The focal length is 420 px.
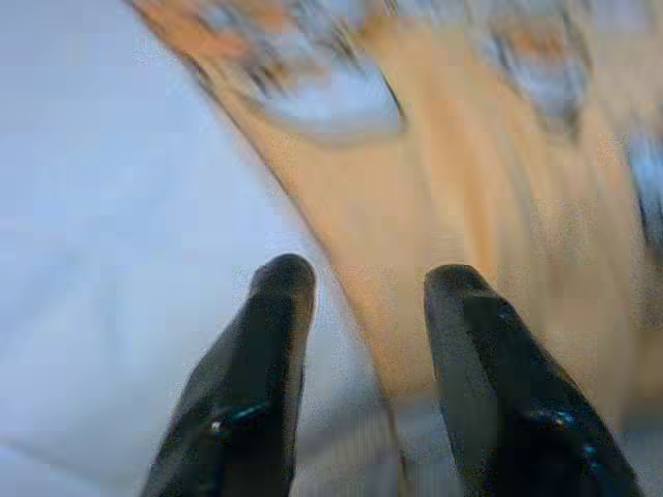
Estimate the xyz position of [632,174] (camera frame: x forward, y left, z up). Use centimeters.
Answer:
(32.2, -22.6, 5.8)

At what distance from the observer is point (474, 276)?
9.4 cm

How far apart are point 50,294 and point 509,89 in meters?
0.355

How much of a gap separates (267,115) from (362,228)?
0.503 ft

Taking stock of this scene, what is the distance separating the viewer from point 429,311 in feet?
0.348

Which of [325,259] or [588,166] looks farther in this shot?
[588,166]

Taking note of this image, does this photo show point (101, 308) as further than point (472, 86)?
No

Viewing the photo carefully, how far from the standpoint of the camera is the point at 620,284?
12.38 inches

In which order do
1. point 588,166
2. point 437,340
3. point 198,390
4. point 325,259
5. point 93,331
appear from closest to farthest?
1. point 198,390
2. point 437,340
3. point 93,331
4. point 325,259
5. point 588,166

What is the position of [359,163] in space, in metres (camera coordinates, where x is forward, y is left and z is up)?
(0.303, -0.017, 0.062)

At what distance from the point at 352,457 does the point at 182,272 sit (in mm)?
154

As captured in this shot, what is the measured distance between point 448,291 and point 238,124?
1.030 ft

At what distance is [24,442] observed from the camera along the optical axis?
0.189m

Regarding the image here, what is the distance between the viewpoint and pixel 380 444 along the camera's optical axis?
0.274 metres

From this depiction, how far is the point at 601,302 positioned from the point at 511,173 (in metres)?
0.114

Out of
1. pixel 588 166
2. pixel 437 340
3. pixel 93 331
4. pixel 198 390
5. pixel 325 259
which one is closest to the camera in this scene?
pixel 198 390

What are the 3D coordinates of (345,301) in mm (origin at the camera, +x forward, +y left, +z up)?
(249, -6, -30)

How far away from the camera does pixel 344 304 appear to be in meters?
0.248

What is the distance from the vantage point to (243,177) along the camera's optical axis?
0.313 meters

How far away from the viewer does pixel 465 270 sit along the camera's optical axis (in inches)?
3.93

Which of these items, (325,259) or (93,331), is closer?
(93,331)

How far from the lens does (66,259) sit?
0.821ft

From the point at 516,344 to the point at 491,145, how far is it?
289 mm
